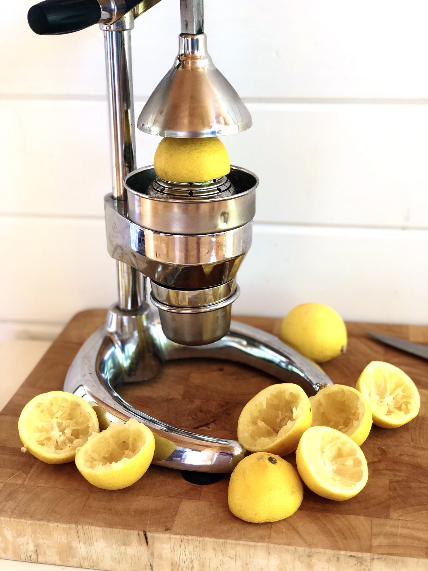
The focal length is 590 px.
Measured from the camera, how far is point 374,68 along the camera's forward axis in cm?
79

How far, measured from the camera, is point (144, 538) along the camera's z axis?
0.56 metres

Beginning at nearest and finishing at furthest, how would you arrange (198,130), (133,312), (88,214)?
1. (198,130)
2. (133,312)
3. (88,214)

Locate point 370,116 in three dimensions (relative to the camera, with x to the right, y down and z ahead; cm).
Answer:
(22, -23, 82)

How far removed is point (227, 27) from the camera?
79cm

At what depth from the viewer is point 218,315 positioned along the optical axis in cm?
66

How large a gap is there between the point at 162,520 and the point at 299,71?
1.93ft

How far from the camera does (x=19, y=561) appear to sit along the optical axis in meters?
0.60

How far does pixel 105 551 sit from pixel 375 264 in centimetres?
57

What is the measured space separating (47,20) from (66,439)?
0.42 meters

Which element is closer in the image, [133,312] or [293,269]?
[133,312]

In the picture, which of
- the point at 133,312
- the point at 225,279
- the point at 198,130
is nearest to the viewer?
the point at 198,130

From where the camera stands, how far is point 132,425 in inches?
24.8

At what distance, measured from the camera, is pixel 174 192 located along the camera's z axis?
60 cm

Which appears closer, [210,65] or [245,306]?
[210,65]

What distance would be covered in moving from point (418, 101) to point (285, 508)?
0.56m

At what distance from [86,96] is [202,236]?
0.38 meters

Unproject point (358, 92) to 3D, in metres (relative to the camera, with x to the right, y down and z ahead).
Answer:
(0.20, -0.26, 0.81)

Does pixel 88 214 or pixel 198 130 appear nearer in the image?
pixel 198 130

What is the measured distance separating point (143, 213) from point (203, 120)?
0.11m

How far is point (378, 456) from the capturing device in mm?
658

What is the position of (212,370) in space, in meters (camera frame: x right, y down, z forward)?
(0.00, 0.12, 0.83)

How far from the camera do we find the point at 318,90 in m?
0.81
